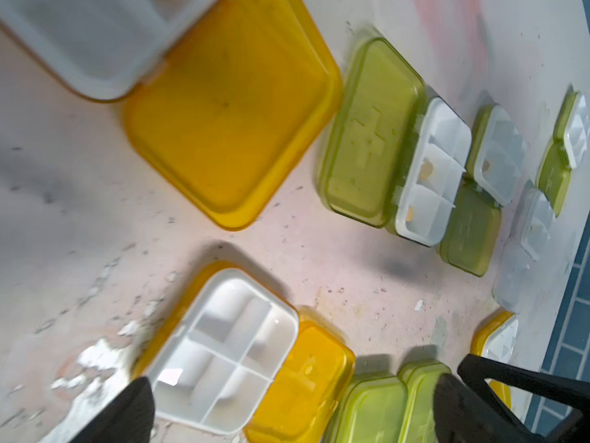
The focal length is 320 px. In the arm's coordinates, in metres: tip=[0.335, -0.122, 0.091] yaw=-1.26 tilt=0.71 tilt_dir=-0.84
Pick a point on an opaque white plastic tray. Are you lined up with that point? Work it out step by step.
Opaque white plastic tray: at (212, 371)
Going straight down, the gripper lands at: (195, 285)
Gap right in the picture ≈ 0.004 m
Gap up in the picture ≈ -0.045 m
Picture right, in the arm's axes = (cos(yaw), sin(yaw)) = (cos(-1.26), sin(-1.26)) = (0.306, -0.952)
Picture up, in the arm's axes = (-sin(yaw), cos(yaw)) = (0.952, 0.306)
Move = gap right * picture right + gap up * picture up = 0.004 * (0.306, -0.952) + (-0.045) * (0.952, 0.306) = (-0.042, -0.018) m
Target = tip + move = (0.335, -0.122) + (-0.042, -0.018) = (0.293, -0.140) m
Length of the move = sqrt((-0.042)^2 + (-0.018)^2) = 0.046 m
Lined up (within 0.02 m)? 0.046 >= 0.02, so no
